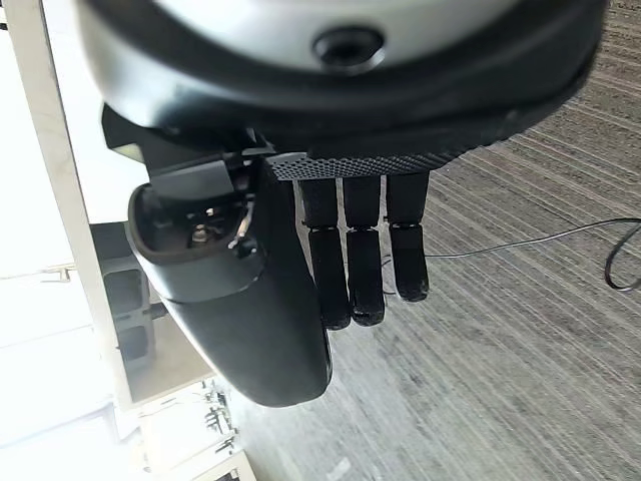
[INFO] camera proximity the point at 190,213 vs the point at 377,438: the point at 190,213
[INFO] the point at 444,296 vs the point at 391,440 closest: the point at 444,296
[INFO] the point at 454,327 distance from lens: 709 millimetres
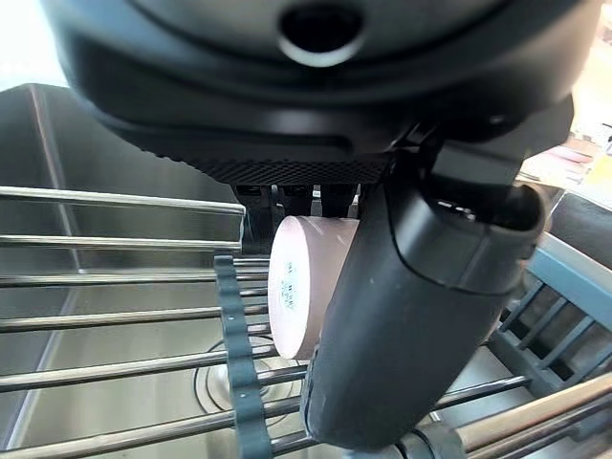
[INFO] camera proximity the point at 311,278 vs the point at 389,163: the point at 389,163
[INFO] the point at 428,132 vs the point at 239,191 closest: the point at 428,132
[INFO] the point at 411,385 distance from lens: 75 millimetres
